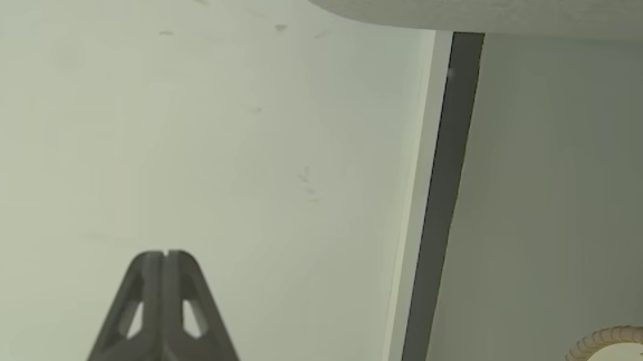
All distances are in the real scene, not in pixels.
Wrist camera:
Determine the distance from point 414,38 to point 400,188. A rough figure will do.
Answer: My estimate is 18 cm.
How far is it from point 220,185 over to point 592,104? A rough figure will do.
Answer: I get 38 cm.
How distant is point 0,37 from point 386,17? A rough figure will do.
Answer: I'd say 39 cm.
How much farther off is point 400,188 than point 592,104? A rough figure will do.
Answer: Point 400,188 sits 15 cm further back.
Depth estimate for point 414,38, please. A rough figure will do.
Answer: Estimated at 68 cm.
